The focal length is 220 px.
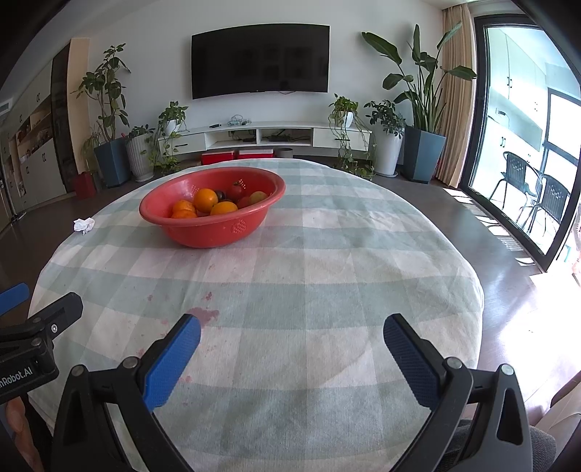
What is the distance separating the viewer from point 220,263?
240mm

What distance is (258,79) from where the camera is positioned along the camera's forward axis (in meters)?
1.649

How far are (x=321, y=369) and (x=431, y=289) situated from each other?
15.1 centimetres

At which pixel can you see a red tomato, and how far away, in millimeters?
(235, 189), 331 millimeters

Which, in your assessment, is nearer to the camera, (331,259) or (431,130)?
(331,259)

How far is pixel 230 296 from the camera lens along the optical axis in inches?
8.04

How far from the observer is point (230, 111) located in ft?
6.153

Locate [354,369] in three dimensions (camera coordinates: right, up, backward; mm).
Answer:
(47, -88, -147)

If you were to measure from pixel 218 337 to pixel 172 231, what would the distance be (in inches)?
5.08

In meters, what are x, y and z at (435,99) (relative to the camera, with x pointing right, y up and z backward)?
(1.367, 1.452, -1.404)

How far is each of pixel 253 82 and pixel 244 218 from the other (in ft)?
7.098

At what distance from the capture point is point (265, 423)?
113mm

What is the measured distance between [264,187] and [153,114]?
2489 millimetres

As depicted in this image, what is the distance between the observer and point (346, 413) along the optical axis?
11.9 cm

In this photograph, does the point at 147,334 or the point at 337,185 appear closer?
the point at 147,334

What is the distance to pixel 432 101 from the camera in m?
1.422

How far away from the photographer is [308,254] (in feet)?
0.836

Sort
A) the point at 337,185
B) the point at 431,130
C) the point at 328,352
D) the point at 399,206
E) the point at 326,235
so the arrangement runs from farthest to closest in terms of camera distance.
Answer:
the point at 431,130 → the point at 337,185 → the point at 399,206 → the point at 326,235 → the point at 328,352

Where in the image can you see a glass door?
(527, 174)
